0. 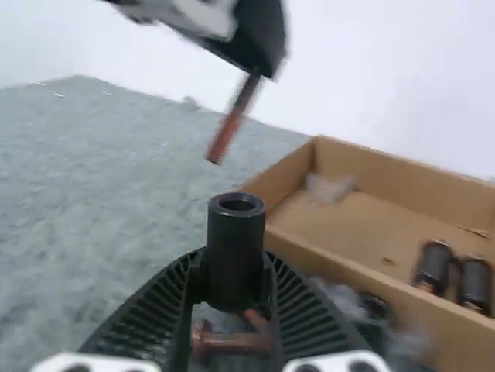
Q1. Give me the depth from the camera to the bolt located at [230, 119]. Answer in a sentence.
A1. I'd estimate 17 cm.

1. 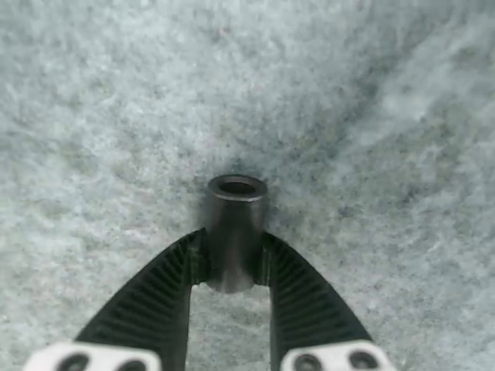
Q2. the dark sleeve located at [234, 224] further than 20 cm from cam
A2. No.

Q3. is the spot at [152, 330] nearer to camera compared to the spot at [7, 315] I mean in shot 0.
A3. Yes.

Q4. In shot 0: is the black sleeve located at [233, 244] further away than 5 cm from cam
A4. Yes.

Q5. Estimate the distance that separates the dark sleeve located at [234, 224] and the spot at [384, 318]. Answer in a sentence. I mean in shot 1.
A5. They're about 8 cm apart.

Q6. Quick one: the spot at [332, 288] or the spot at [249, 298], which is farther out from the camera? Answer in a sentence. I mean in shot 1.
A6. The spot at [249, 298], it's more distant.

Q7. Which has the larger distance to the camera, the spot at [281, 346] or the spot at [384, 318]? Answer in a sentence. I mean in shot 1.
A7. The spot at [384, 318], it's more distant.

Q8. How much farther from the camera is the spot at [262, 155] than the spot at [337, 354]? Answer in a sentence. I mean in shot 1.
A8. Depth difference is 3 cm.

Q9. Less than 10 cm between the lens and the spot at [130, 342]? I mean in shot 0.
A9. Yes.

